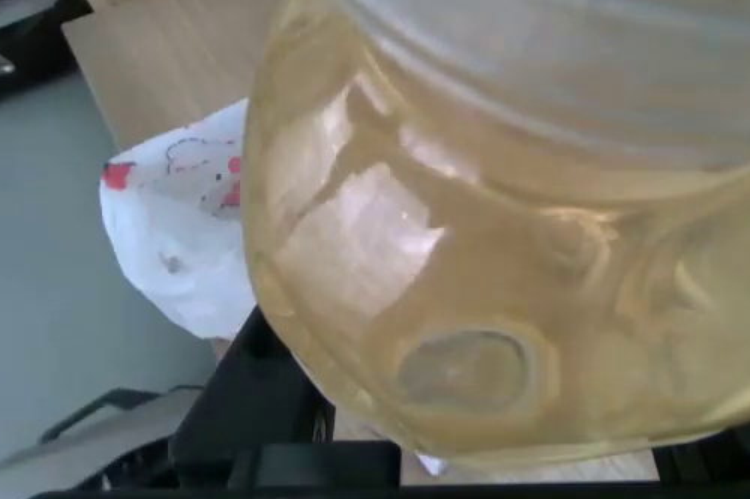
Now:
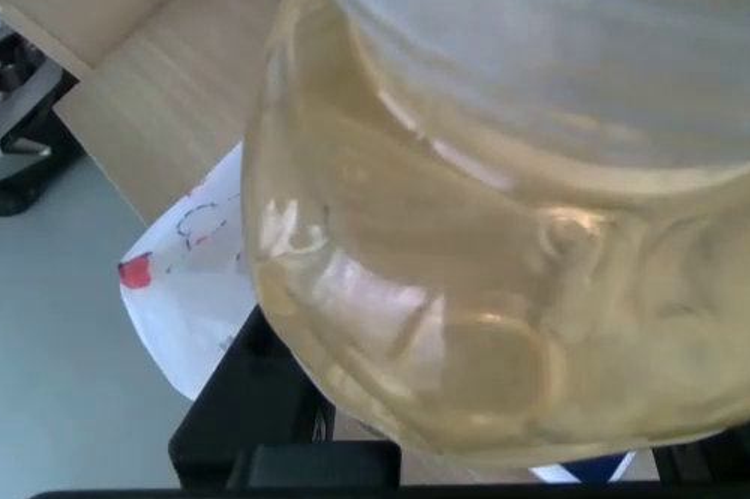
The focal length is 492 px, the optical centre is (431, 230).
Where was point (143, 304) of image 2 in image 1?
[116, 203]
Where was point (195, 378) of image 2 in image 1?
[144, 275]
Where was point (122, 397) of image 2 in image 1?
[3, 333]
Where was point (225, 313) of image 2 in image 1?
[183, 235]
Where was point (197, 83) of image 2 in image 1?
[208, 47]
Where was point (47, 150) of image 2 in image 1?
[9, 67]
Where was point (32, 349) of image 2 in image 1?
out of view
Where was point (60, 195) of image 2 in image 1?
[8, 115]
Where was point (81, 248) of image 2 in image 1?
[13, 172]
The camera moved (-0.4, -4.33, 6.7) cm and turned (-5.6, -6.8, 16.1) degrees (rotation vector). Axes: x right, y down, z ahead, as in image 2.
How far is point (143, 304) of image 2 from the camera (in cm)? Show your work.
Same point in image 1: (116, 203)
Lens distortion: small
Corrected for the turn = (116, 203) rotated by (5.6, 6.8, -16.1) degrees = (190, 234)
Disparity in y = 234 − 304 = -70 px
Pixels from centre = 234 − 230 = 4 px
Depth = (focal length × move down − pixels from centre × move ahead) / disparity = (492 × (-4.33) − 4 × 6.7) / (-70) = (-2130.36 − 26.8) / (-70) = -2157.16 / (-70) = 30.8 cm
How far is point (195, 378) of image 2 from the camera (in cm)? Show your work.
Same point in image 1: (144, 275)
Lens distortion: small
Corrected for the turn = (144, 275) rotated by (5.6, 6.8, -16.1) degrees = (235, 291)
Disparity in y = 291 − 378 = -87 px
Pixels from centre = 291 − 230 = 61 px
Depth = (focal length × move down − pixels from centre × move ahead) / disparity = (492 × (-4.33) − 61 × 6.7) / (-87) = (-2130.36 − 408.7) / (-87) = -2539.06 / (-87) = 29.2 cm
